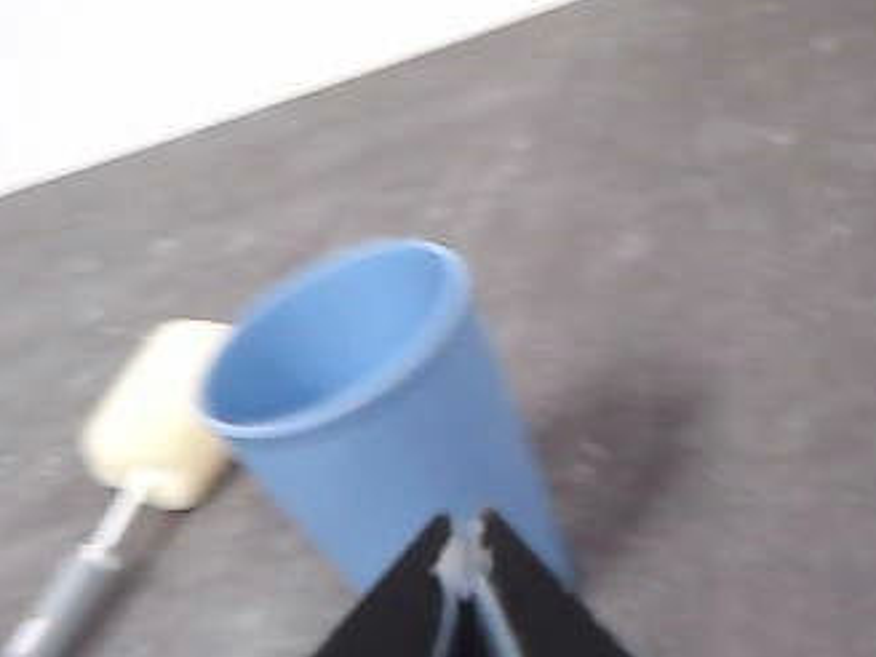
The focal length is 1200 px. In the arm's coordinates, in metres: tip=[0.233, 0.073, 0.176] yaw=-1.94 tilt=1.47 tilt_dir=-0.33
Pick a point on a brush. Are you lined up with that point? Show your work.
Brush: pixel (113, 511)
Going straight down, the gripper lands: below the picture
Error right in the picture ≈ -0.205 m
Error up in the picture ≈ 0.284 m
Picture right, in the arm's axes = (cos(yaw), sin(yaw)) = (cos(-1.94), sin(-1.94)) = (-0.361, -0.933)
Picture up, in the arm's axes = (-sin(yaw), cos(yaw)) = (0.933, -0.361)
Move = error right * picture right + error up * picture up = -0.205 * (-0.361, -0.933) + 0.284 * (0.933, -0.361) = (0.339, 0.089) m
New position = tip + move = (0.233, 0.073) + (0.339, 0.089) = (0.572, 0.162) m
Distance to move = sqrt(0.339^2 + 0.089^2) = 0.350 m
Lined up (within 0.02 m)? 0.350 >= 0.02, so no
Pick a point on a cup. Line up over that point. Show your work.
Cup: pixel (372, 404)
Going straight down, the gripper lands: below the picture
Error right in the picture ≈ -0.046 m
Error up in the picture ≈ 0.141 m
Picture right, in the arm's axes = (cos(yaw), sin(yaw)) = (cos(-1.94), sin(-1.94)) = (-0.361, -0.933)
Picture up, in the arm's axes = (-sin(yaw), cos(yaw)) = (0.933, -0.361)
Move = error right * picture right + error up * picture up = -0.046 * (-0.361, -0.933) + 0.141 * (0.933, -0.361) = (0.148, -0.008) m
New position = tip + move = (0.233, 0.073) + (0.148, -0.008) = (0.381, 0.065) m
Distance to move = sqrt(0.148^2 + (-0.008)^2) = 0.148 m
Lined up to begin with (within 0.02 m)? 0.148 >= 0.02, so no
